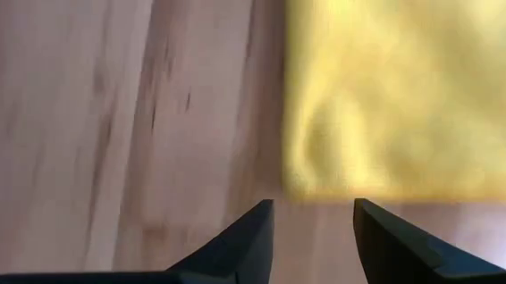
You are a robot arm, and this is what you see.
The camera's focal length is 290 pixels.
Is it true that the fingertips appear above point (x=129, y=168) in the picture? No
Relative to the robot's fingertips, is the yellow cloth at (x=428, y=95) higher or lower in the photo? Higher
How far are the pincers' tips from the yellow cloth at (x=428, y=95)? Around 94mm
